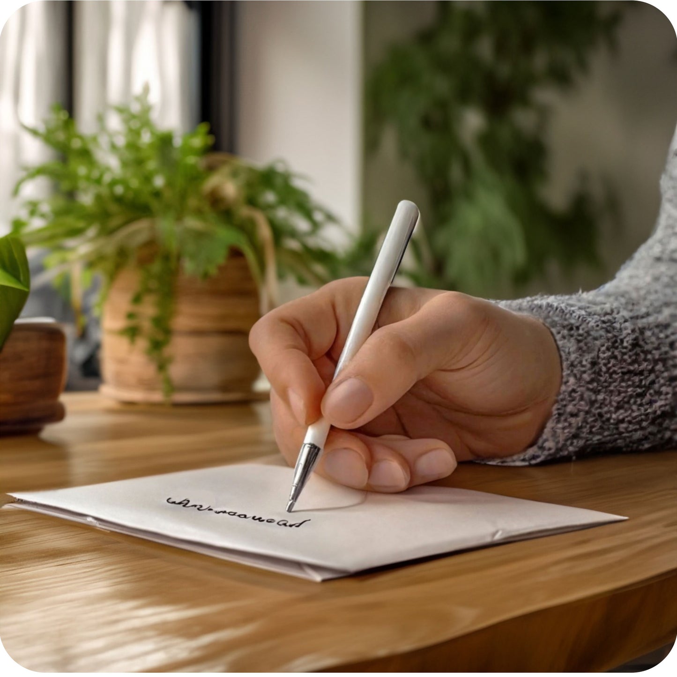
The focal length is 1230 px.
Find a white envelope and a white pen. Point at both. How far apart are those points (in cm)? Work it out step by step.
White envelope: pixel (314, 520), depth ≈ 45.4 cm
White pen: pixel (360, 332), depth ≈ 52.5 cm
Gap across the image ≈ 7.2 cm
Depth gap = 52.5 - 45.4 = 7.1 cm
Distance = sqrt(gap across the image^2 + depth gap^2) = sqrt(7.2^2 + 7.1^2) = 10.1 cm
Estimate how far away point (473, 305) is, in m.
0.544
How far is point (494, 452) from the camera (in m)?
0.594
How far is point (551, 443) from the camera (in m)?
0.585
